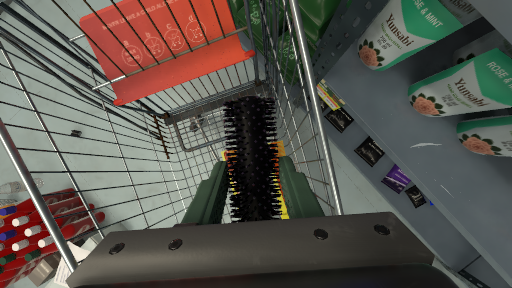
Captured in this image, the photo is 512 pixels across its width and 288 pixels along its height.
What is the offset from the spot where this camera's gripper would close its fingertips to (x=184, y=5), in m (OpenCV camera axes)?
(-0.123, -0.263, 0.170)

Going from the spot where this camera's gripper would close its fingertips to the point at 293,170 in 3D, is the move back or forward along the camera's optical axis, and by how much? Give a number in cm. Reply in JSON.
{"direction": "back", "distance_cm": 2.8}

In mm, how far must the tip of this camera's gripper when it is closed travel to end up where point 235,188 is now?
24

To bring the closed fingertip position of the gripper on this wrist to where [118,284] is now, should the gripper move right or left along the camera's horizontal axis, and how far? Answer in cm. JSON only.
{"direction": "left", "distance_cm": 3.8}

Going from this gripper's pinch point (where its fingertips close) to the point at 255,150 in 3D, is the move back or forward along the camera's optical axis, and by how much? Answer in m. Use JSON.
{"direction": "back", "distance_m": 0.020}

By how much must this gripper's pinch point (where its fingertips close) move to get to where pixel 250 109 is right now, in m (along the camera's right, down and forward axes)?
(-0.002, -0.047, -0.022)

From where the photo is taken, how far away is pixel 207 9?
0.34 meters

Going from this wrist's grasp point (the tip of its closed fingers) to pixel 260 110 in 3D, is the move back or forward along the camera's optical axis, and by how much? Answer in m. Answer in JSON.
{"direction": "back", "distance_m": 0.018}

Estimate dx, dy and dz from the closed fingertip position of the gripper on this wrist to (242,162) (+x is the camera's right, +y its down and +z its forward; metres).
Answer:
(-0.008, -0.007, -0.017)

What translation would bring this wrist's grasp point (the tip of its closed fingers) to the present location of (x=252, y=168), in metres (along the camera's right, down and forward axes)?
(-0.001, -0.003, -0.020)

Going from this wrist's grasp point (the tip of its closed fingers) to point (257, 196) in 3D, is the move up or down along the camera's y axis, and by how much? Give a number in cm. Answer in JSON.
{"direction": "down", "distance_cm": 1.8}

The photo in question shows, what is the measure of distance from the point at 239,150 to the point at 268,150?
2.3cm

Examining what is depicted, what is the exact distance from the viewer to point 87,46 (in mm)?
1129

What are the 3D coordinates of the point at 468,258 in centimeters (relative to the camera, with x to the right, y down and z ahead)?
(101.9, 54.9, 91.4)

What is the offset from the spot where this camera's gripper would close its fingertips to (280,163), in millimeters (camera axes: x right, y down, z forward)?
(21, -6, -16)

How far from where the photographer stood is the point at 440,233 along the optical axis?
92.2 cm

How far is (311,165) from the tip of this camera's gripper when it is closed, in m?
0.94

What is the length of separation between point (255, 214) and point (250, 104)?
3.25 inches

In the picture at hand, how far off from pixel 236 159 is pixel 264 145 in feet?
0.08

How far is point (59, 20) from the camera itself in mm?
1140
